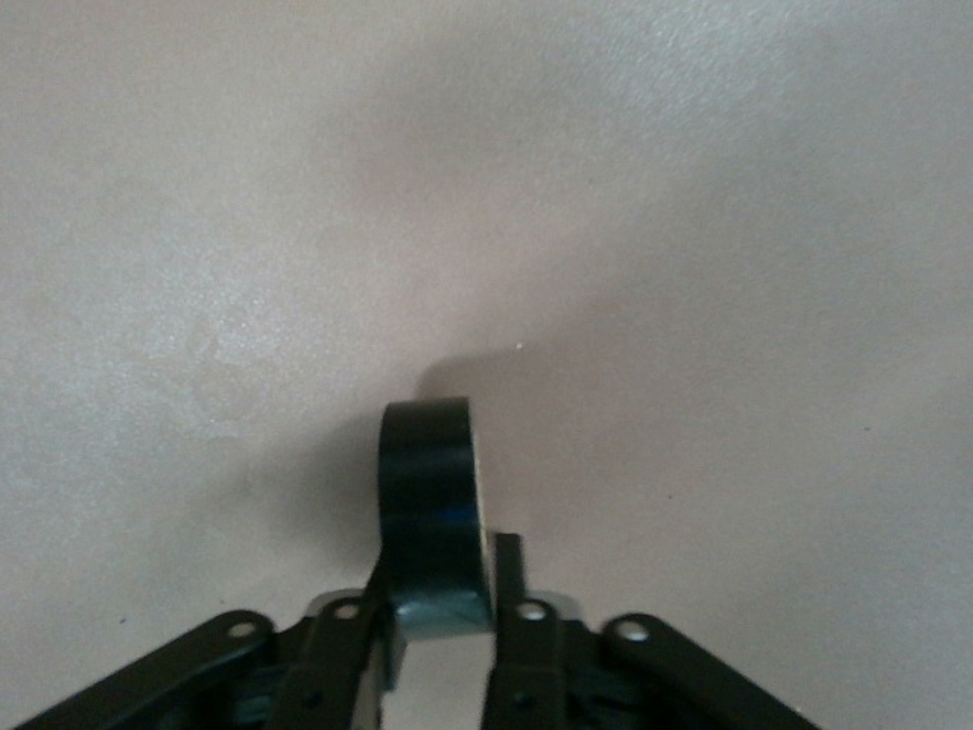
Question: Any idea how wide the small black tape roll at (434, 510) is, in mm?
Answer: 21 millimetres.

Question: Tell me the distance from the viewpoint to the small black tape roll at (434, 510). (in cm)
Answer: 12.3 centimetres.

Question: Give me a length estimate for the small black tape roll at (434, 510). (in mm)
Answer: 52 millimetres.

